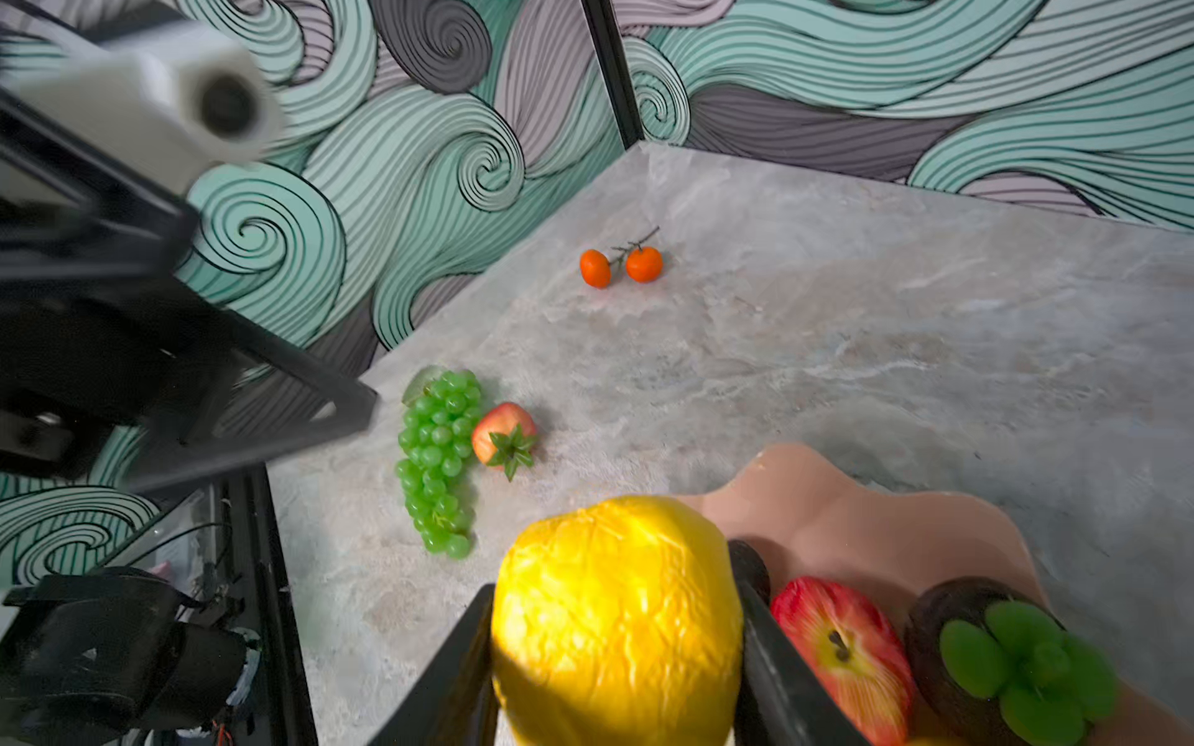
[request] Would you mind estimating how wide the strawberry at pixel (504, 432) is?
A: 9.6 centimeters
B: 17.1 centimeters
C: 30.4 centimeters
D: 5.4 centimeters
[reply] D: 5.4 centimeters
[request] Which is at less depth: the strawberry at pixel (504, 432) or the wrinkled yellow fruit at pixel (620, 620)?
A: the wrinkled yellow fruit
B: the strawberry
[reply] A: the wrinkled yellow fruit
